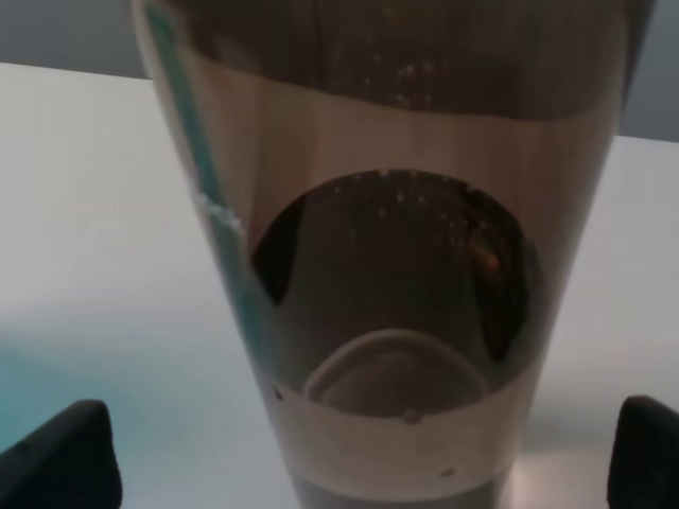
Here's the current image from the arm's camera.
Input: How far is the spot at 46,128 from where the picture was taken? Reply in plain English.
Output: The spot at 46,128 sits 33.5 centimetres from the camera.
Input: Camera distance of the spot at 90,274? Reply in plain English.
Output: The spot at 90,274 has a depth from the camera of 26.9 centimetres.
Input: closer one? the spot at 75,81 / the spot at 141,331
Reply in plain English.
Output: Of the spot at 75,81 and the spot at 141,331, the shallower in depth is the spot at 141,331.
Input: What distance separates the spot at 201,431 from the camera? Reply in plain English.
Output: The distance between the lens and the spot at 201,431 is 21.9 centimetres.
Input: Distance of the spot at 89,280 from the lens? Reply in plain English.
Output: In this image, the depth of the spot at 89,280 is roughly 26.7 centimetres.
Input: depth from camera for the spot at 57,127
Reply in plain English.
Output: The distance between the lens and the spot at 57,127 is 33.5 centimetres.
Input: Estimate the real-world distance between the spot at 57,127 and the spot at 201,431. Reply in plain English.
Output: Taking depth into account, the spot at 57,127 and the spot at 201,431 are 19.7 centimetres apart.
